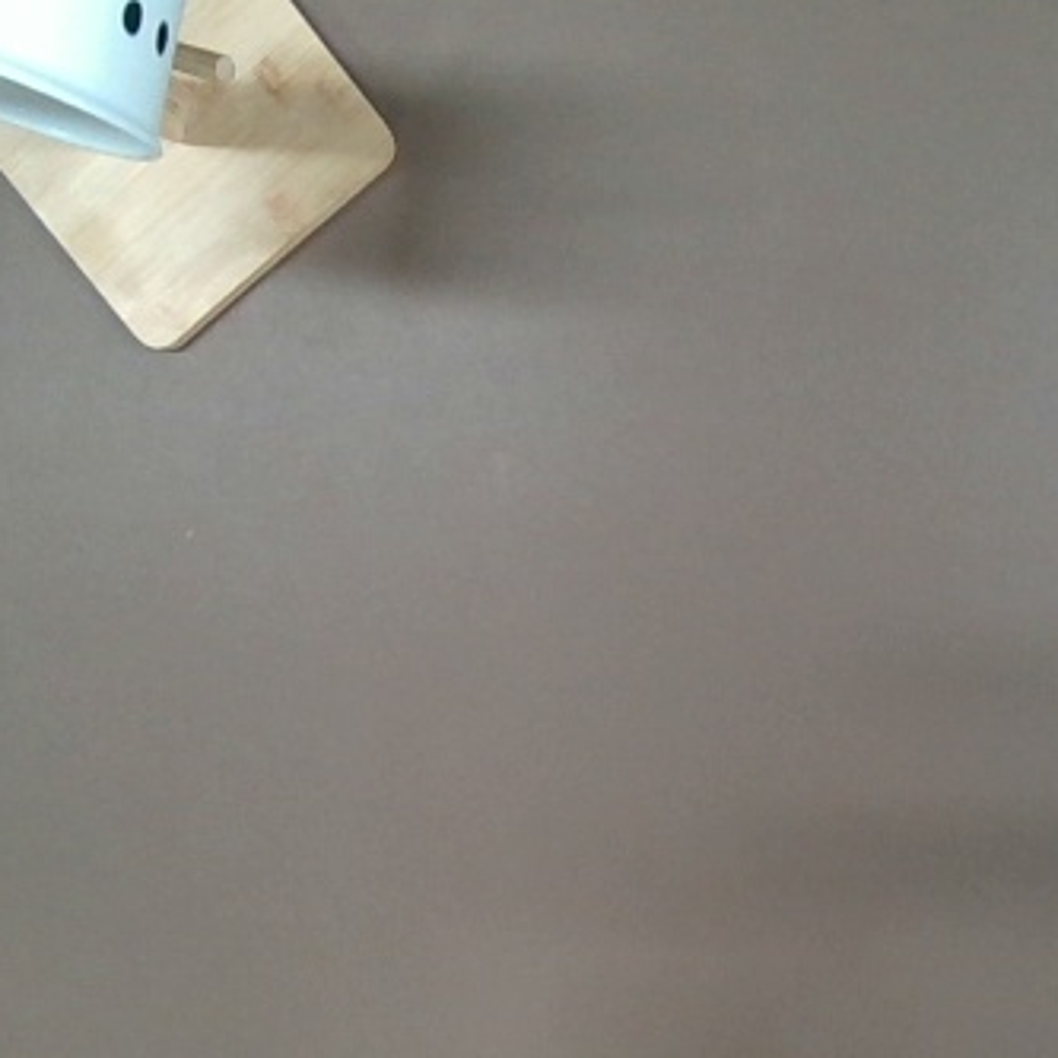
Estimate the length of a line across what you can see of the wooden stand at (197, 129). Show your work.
Actual span ~ 15.9 cm
Edges: (56, 237), (317, 39)
Apparent span = sqrt((317 - 56)**2 + (237 - 39)**2) = 328 px
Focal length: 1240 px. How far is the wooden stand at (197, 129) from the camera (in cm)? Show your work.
Depth = focal length * actual span / apparent span = 1240 * 15.9 / 328 = 60.1 cm
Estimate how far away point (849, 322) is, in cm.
60.6
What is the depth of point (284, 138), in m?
0.589
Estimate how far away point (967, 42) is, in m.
0.581
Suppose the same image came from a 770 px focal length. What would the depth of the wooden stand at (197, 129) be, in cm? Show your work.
Depth = focal length * actual span / apparent span = 770 * 15.9 / 328 = 37.3 cm
